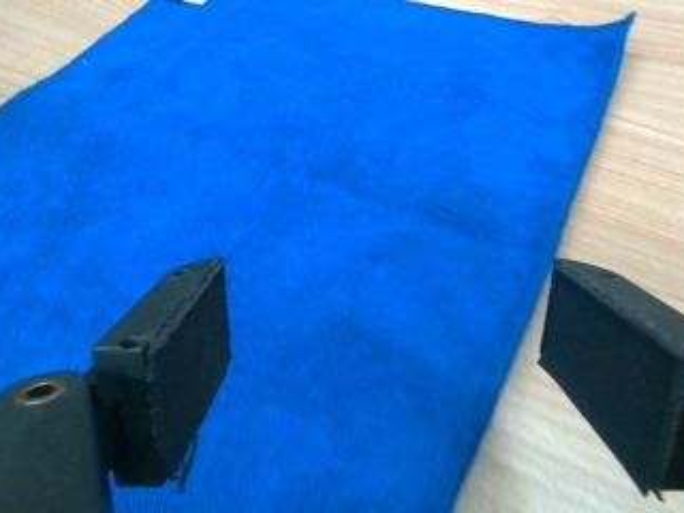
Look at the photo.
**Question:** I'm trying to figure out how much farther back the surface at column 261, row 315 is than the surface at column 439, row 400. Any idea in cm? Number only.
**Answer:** 2.5

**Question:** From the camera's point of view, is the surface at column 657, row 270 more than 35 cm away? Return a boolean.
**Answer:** False

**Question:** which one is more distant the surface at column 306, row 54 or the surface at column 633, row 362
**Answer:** surface at column 306, row 54

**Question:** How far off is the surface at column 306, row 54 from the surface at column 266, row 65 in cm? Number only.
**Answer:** 2.4

